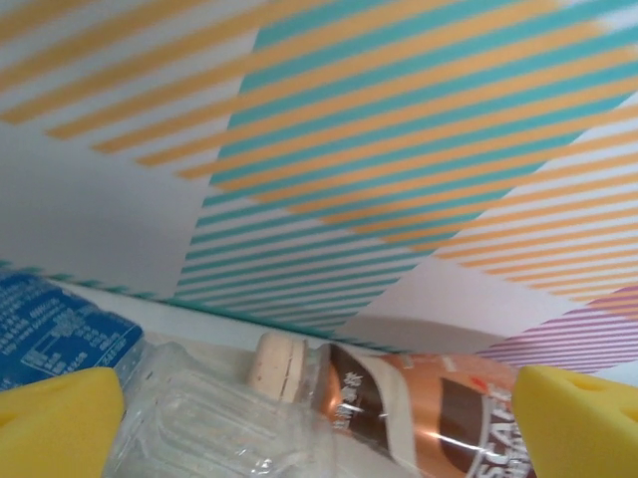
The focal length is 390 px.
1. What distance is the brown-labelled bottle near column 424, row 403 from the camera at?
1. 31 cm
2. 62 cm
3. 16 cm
3
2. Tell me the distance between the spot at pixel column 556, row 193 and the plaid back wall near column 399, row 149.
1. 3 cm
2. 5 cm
2
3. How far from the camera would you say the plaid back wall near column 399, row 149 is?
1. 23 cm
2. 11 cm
2
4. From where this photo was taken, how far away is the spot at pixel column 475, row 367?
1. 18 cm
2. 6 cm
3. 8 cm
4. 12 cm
1
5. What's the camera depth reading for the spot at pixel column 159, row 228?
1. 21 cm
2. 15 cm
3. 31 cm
2
